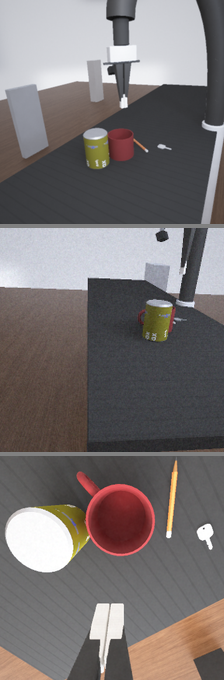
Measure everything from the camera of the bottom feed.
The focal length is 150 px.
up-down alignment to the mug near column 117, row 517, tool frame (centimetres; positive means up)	4.6
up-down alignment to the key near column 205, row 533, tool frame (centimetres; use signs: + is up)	1.8
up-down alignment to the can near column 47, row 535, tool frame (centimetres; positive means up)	3.8
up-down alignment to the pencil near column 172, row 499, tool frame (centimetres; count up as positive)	7.4
